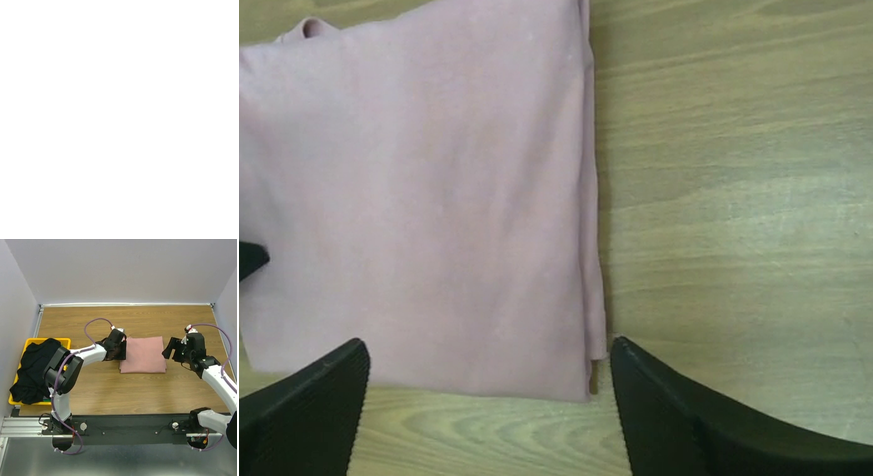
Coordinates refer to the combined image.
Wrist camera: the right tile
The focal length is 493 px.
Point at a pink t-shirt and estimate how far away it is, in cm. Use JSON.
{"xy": [416, 194], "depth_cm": 27.2}
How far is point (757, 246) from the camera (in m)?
0.232
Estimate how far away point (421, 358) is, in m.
0.284
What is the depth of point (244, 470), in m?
0.080
